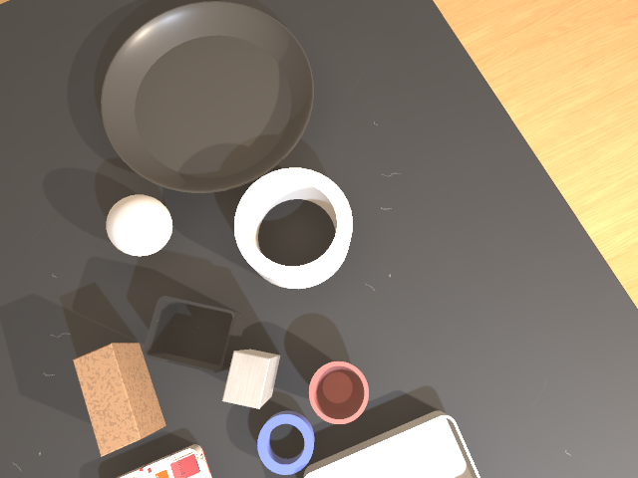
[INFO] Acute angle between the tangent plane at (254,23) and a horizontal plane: 44 deg
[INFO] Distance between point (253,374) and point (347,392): 107 millimetres
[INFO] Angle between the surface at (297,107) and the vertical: 51 deg
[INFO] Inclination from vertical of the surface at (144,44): 46 deg
